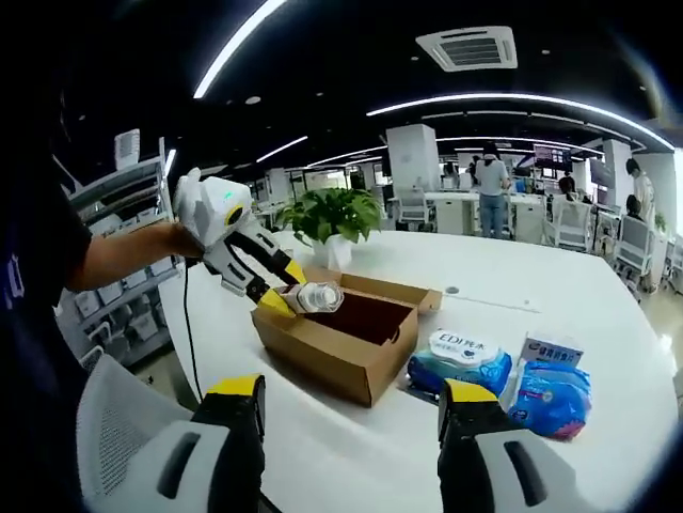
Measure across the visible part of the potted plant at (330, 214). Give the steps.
True size ≈ 23.6 cm
Opposite edges: (309, 191), (355, 242)
Size in pixels = √((355 − 309)² + (242 − 191)²) = 69 px
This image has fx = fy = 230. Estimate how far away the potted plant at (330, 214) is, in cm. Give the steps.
Distance = focal length × true size / size in pixels = 230 × 23.6 / 69 = 78.7 cm
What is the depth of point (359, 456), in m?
0.217
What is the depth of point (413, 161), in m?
4.881
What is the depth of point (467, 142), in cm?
481.7
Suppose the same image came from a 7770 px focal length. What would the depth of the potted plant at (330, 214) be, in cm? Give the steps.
Distance = focal length × true size / size in pixels = 7770 × 23.6 / 69 = 2657.6 cm
